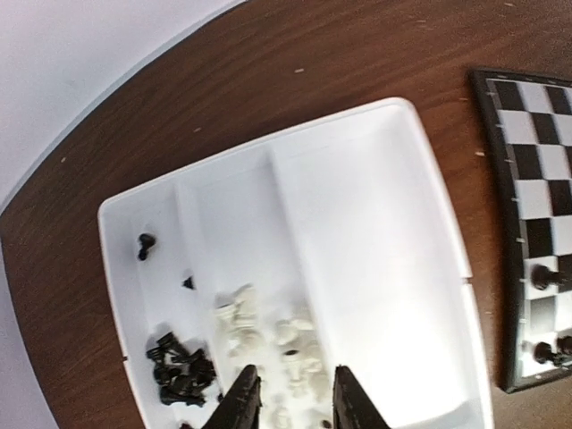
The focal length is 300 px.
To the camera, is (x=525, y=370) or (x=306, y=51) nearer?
(x=525, y=370)

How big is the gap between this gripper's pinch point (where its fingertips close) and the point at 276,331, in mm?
132

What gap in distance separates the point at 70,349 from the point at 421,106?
0.45 metres

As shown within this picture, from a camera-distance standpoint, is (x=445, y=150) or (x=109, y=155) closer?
(x=445, y=150)

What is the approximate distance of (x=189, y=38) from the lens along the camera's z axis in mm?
294

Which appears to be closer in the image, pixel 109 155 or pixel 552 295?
pixel 552 295

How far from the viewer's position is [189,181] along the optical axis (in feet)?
0.78

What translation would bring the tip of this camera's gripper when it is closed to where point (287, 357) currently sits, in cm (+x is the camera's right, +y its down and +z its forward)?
(-0.6, 4.6, 11.4)

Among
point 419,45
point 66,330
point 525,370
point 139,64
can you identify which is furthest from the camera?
point 139,64

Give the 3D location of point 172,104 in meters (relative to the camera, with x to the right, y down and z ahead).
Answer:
(-0.128, -0.124, 0.281)

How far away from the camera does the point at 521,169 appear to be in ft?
0.64

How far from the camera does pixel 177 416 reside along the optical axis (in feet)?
0.74

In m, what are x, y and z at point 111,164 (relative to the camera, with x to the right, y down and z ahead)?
(-0.201, -0.065, 0.285)

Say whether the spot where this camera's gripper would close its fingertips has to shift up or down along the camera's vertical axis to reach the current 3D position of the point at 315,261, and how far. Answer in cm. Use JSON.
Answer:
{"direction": "up", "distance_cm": 2.4}

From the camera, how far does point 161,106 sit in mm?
283

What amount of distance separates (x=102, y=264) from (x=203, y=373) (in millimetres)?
158

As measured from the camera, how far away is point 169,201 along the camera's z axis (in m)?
0.26

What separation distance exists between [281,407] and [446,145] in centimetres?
25.6

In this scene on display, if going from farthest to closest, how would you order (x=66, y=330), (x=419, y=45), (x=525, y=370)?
(x=66, y=330) → (x=419, y=45) → (x=525, y=370)

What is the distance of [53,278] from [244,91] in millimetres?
314

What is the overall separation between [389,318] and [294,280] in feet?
0.26

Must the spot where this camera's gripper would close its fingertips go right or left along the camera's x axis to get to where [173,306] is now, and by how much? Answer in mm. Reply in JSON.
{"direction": "left", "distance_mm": 107}

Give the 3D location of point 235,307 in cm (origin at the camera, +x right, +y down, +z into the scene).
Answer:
(-4.5, 6.6, 22.3)

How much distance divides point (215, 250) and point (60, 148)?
28.5 centimetres

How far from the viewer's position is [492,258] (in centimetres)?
20.6

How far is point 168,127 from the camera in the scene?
276 millimetres

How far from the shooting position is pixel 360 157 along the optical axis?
9.17 inches
